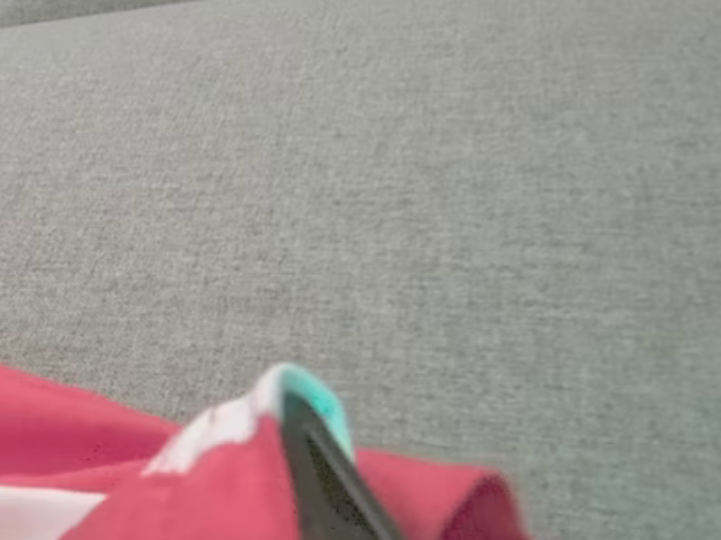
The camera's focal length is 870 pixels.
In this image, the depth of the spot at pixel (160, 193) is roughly 8.8 inches.
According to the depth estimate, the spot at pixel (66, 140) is 9.9 inches from the camera.
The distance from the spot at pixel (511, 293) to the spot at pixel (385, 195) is 1.6 inches.
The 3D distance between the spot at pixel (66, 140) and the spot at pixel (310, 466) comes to 7.4 inches.
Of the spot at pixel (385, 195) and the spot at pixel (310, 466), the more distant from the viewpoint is the spot at pixel (385, 195).
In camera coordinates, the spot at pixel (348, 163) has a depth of 8.9 inches.
